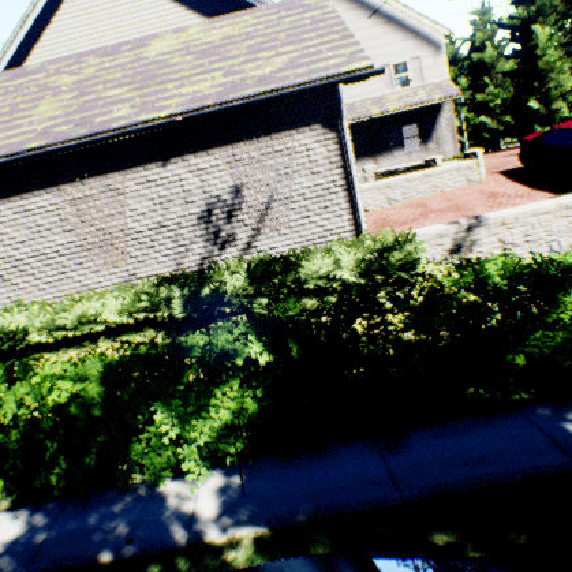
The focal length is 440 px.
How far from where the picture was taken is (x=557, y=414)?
18.2 feet

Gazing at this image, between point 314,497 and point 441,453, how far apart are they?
151 centimetres

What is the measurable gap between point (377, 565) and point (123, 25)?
16717 millimetres

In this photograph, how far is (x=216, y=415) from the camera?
5.31 metres

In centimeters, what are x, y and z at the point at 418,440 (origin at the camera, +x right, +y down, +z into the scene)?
(155, 180, 554)

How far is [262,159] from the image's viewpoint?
27.4 feet

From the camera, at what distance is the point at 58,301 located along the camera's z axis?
8806 millimetres

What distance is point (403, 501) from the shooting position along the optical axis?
4.72 meters

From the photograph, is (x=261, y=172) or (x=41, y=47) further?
(x=41, y=47)

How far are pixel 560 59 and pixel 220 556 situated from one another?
31899 mm

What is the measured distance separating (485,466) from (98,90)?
9289mm

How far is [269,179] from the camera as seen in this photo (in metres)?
8.46

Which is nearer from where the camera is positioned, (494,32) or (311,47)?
(311,47)

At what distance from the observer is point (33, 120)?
27.2 ft

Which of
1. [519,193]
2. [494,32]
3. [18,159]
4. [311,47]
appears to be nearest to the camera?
[18,159]

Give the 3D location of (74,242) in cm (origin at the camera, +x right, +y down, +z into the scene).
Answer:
(-432, -91, 850)

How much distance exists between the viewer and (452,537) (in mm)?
4246

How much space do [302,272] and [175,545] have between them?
15.5ft

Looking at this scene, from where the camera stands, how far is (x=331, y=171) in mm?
8539

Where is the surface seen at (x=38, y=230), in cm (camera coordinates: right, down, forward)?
(-501, -115, 838)

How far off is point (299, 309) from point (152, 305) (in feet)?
12.0

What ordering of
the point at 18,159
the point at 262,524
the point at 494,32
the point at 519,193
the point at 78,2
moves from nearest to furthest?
the point at 262,524 < the point at 18,159 < the point at 519,193 < the point at 78,2 < the point at 494,32

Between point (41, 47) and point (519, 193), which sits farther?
point (41, 47)
